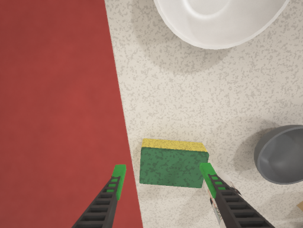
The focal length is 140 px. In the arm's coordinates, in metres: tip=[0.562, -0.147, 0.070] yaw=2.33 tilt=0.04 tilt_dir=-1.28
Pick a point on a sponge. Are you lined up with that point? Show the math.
Sponge: at (172, 162)
Where the gripper would land: (161, 135)
Offset right in the picture: about 0.016 m
Offset up in the picture: about -0.026 m
Picture right, in the arm's axes = (cos(yaw), sin(yaw)) = (cos(2.33), sin(2.33)) = (-0.688, 0.725)
Picture up, in the arm's axes = (-sin(yaw), cos(yaw)) = (-0.725, -0.688)
Move = offset right * picture right + offset up * picture up = 0.016 * (-0.688, 0.725) + (-0.026) * (-0.725, -0.688) = (0.008, 0.029) m
New position = tip + move = (0.562, -0.147) + (0.008, 0.029) = (0.570, -0.118) m
Distance to move = sqrt(0.008^2 + 0.029^2) = 0.030 m
Lined up (within 0.02 m)? 0.030 >= 0.02, so no
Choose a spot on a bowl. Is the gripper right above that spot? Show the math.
Bowl: at (281, 155)
Where the gripper would land: (161, 135)
Offset right in the picture: about 0.178 m
Offset up in the picture: about -0.031 m
Picture right, in the arm's axes = (cos(yaw), sin(yaw)) = (cos(2.33), sin(2.33)) = (-0.688, 0.725)
Picture up, in the arm's axes = (-sin(yaw), cos(yaw)) = (-0.725, -0.688)
Move = offset right * picture right + offset up * picture up = 0.178 * (-0.688, 0.725) + (-0.031) * (-0.725, -0.688) = (-0.100, 0.150) m
New position = tip + move = (0.562, -0.147) + (-0.100, 0.150) = (0.462, 0.003) m
Distance to move = sqrt((-0.100)^2 + 0.150^2) = 0.180 m
Lined up (within 0.02 m)? 0.180 >= 0.02, so no
